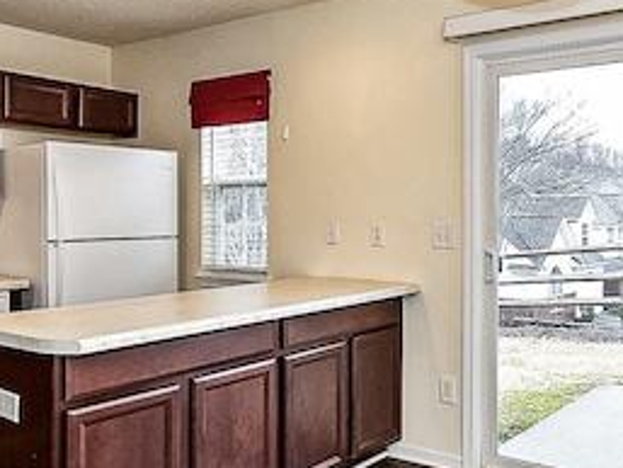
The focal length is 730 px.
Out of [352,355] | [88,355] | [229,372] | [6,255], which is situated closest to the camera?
[88,355]

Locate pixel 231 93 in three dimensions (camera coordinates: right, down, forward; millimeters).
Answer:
(-444, -829, 4339)

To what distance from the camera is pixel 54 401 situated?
7.41 feet

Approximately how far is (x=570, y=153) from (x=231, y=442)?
1.88 meters

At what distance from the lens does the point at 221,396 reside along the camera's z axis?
109 inches

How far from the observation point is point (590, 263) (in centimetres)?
308

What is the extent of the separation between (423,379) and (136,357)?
64.5 inches

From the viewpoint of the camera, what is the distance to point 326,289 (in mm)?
3395

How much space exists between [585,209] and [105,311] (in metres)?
2.02

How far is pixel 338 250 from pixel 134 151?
1404 mm

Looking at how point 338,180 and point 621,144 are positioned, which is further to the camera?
point 338,180

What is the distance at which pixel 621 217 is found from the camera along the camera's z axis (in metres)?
2.98

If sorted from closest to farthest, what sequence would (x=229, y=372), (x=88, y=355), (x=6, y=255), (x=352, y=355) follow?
(x=88, y=355), (x=229, y=372), (x=352, y=355), (x=6, y=255)

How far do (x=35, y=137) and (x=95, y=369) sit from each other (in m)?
2.80

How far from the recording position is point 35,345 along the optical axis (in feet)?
7.34

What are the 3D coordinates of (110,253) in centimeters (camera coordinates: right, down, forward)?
(-112, 11, 435)

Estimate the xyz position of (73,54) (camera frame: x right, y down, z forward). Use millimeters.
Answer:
(-1539, -1196, 5040)

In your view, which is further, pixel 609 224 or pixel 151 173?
pixel 151 173

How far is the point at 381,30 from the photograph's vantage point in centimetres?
368

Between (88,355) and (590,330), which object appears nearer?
(88,355)

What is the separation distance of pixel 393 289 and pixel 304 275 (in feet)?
2.37

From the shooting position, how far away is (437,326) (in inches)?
140

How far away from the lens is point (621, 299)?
9.82 ft
